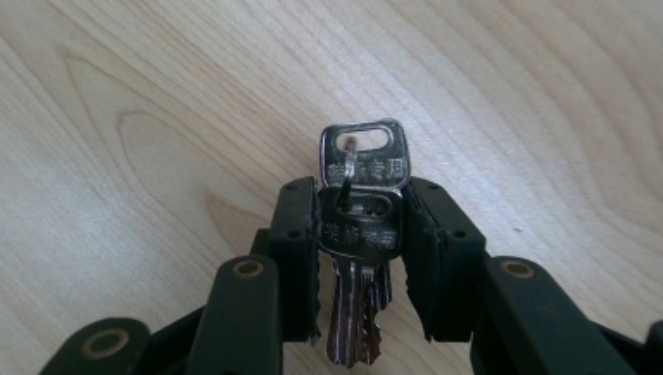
> Estimate depth: the wooden table seen at (137, 83). Give it in centimeters. Tell me briefly.
12.9 centimeters, roughly.
